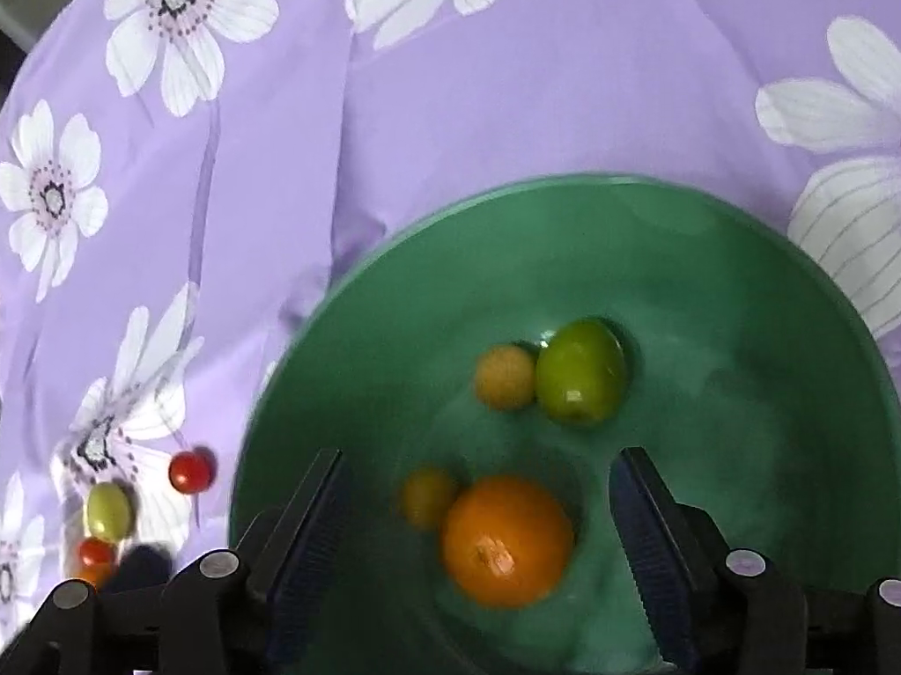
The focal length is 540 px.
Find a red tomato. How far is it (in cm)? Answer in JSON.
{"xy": [189, 471], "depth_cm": 27.2}
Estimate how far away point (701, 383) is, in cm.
18.8
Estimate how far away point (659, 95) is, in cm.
26.3
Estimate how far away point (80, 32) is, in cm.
43.7
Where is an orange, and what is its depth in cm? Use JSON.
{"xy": [507, 539], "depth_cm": 16.0}
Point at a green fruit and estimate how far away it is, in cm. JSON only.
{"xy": [580, 372], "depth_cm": 18.8}
